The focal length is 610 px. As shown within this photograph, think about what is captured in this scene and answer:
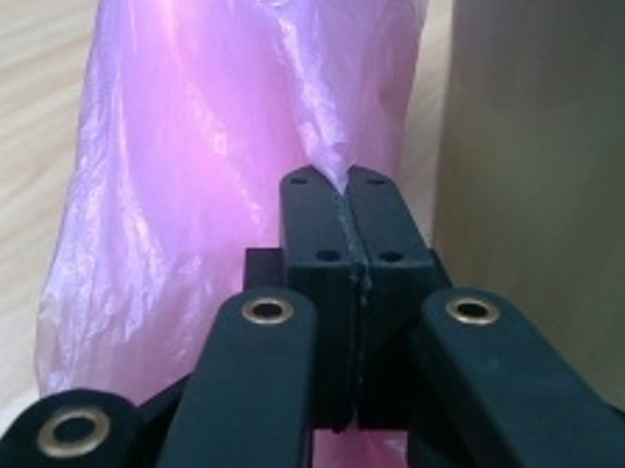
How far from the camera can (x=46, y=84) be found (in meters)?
0.351

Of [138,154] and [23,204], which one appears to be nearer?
[138,154]

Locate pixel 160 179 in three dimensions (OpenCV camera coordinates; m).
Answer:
(-0.038, -0.014, 0.149)

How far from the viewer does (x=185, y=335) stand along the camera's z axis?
0.430 feet

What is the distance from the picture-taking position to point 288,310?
75 mm

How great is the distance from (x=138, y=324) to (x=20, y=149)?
222mm

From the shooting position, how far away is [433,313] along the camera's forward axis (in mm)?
77

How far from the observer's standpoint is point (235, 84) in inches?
5.95

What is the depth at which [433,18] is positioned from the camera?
0.409 metres

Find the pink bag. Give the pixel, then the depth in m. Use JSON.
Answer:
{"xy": [224, 84], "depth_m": 0.153}

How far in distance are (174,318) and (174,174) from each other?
0.037 m

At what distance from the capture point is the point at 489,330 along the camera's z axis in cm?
7.3

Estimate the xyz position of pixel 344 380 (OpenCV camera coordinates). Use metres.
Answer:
(0.004, 0.021, 0.088)

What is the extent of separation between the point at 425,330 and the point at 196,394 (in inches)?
1.16

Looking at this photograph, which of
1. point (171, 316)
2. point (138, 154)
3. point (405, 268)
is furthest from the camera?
point (138, 154)

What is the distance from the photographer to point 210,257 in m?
0.135

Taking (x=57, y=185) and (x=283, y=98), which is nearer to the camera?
(x=283, y=98)
